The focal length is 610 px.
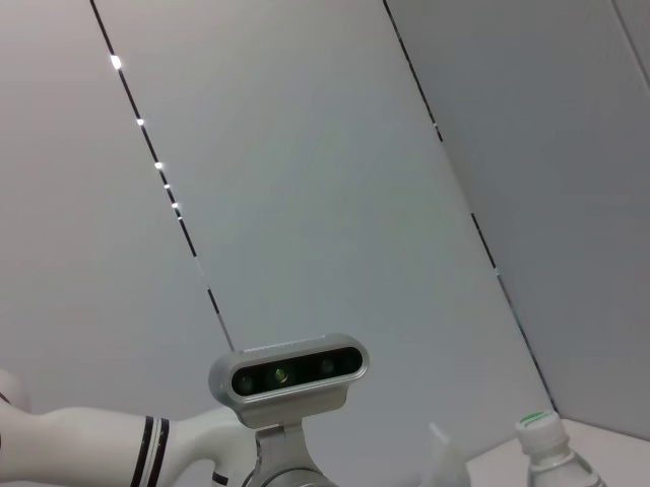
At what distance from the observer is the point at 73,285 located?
0.783 meters

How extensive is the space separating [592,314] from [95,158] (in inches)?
25.43

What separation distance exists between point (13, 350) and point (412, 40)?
0.668 meters

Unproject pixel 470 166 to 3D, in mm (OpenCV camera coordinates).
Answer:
(194, -109, 859)

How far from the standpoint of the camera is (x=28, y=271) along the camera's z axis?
773 millimetres

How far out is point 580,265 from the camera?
0.714 meters

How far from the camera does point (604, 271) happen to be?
0.678 metres

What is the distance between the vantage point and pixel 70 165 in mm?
795

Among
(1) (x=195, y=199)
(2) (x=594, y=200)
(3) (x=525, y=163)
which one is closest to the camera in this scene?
(2) (x=594, y=200)

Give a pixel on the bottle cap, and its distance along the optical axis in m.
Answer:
(535,427), 0.412 m

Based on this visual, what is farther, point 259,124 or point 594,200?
point 259,124

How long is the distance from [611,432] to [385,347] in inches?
11.98

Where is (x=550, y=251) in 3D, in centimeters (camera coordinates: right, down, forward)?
(26.8, 0.8, 75.6)

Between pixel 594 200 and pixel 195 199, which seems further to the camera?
pixel 195 199

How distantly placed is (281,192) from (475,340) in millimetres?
351

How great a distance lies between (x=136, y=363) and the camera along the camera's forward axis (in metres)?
0.792

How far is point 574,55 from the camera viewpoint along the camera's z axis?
596 mm

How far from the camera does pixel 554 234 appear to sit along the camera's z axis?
0.738 m
